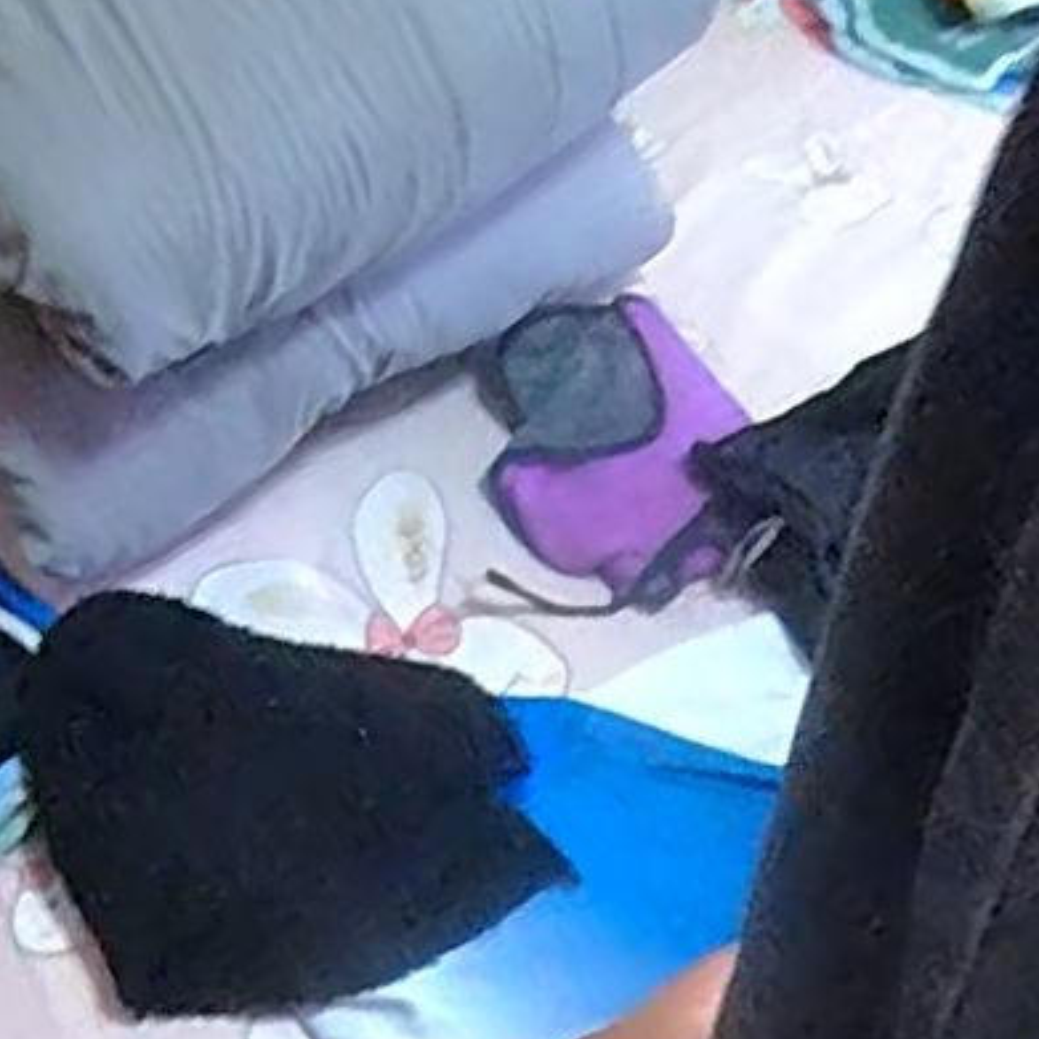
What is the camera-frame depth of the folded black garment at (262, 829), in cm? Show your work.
Edges: (47, 855), (565, 858)
Real span across the line of sight: about 29.5 cm
Span in the image = sqrt((565 - 47)^2 + (858 - 855)^2) = 518 px
Focal length: about 1540 px
Depth = focal length * real span / span in the image = 1540 * 29.5 / 518 = 87.7 cm
